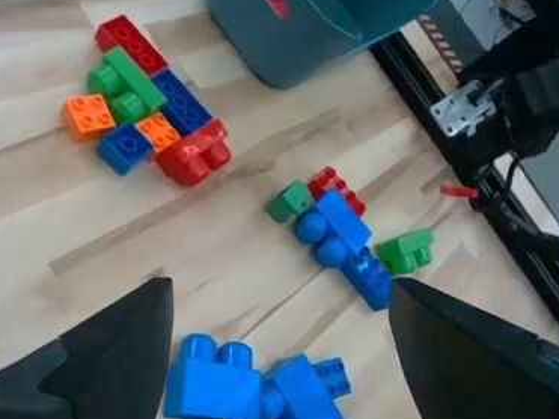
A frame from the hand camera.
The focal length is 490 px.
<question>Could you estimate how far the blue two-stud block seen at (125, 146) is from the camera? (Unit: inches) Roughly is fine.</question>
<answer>Approximately 16 in.</answer>
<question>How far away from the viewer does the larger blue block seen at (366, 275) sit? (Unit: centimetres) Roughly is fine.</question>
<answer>Approximately 49 cm.</answer>
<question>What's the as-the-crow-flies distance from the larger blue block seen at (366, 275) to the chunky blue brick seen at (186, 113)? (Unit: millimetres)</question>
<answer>roughly 237 mm</answer>
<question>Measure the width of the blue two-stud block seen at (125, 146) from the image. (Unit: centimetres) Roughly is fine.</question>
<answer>Probably around 4 cm.</answer>
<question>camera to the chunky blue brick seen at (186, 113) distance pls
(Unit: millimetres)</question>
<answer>It's about 446 mm away.</answer>
